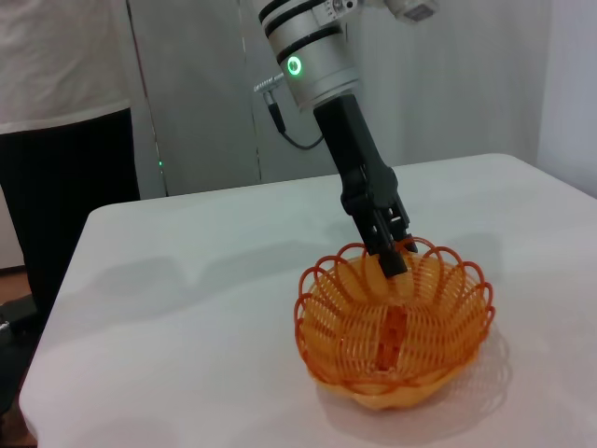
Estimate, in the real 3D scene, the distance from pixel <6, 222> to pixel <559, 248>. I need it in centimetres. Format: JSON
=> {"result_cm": 212.2}
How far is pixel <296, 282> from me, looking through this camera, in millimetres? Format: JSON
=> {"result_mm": 551}
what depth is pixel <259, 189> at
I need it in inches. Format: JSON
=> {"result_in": 31.0}
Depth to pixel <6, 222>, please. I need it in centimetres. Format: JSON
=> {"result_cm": 218.0}
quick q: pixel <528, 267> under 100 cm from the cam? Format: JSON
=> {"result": true}
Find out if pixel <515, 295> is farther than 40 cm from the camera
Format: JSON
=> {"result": true}
